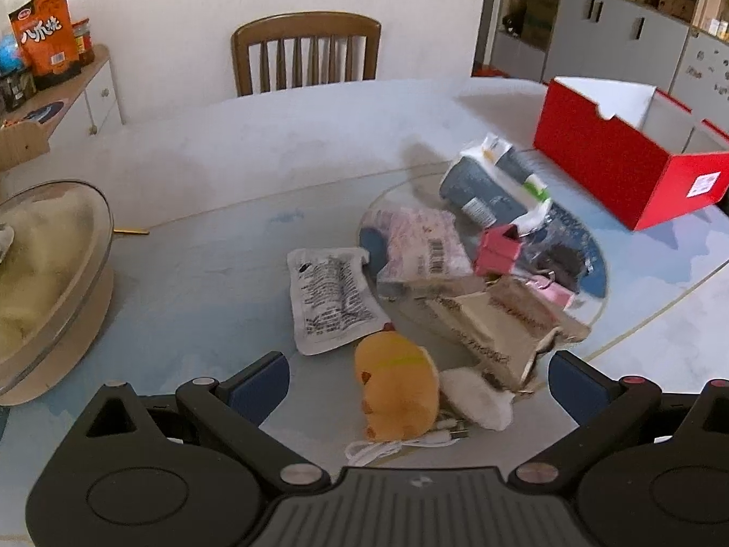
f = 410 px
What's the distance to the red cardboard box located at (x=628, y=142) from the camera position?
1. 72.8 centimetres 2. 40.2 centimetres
2. 40.2 centimetres
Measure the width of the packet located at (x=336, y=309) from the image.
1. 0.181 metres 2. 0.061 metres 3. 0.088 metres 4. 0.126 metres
2. 0.061 metres
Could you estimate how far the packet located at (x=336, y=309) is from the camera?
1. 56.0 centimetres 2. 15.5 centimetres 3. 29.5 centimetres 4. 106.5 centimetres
3. 29.5 centimetres
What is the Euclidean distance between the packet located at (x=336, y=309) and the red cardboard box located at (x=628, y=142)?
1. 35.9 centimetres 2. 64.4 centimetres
1. 35.9 centimetres
